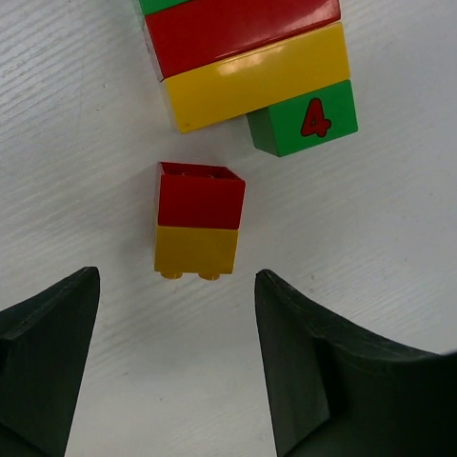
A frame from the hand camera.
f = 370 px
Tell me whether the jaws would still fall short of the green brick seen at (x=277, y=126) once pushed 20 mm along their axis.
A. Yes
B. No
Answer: A.
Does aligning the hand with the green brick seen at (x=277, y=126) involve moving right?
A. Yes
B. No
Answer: A.
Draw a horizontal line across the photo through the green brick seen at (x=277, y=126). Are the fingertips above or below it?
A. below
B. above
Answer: A.
